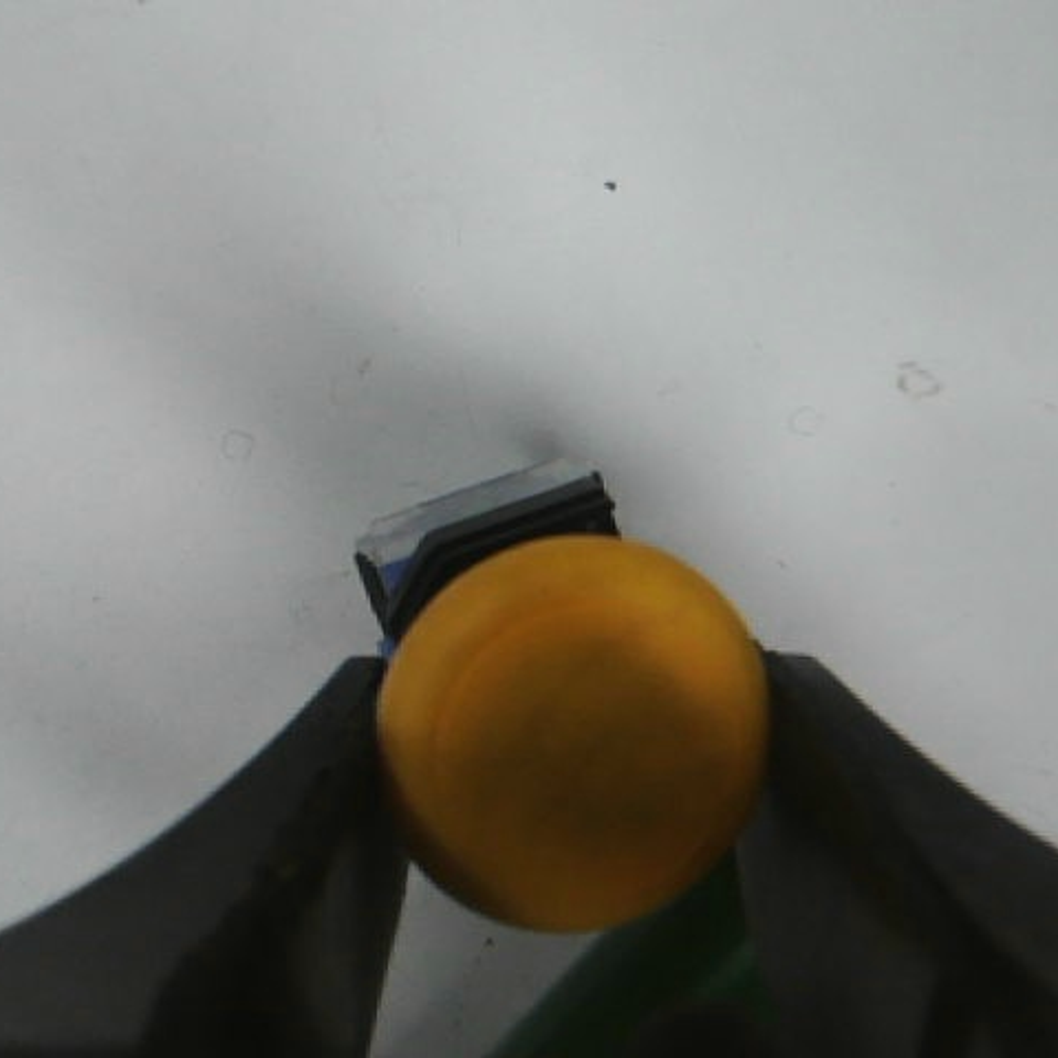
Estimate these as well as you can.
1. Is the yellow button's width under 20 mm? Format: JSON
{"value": false}
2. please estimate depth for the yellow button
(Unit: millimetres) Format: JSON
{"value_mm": 102}
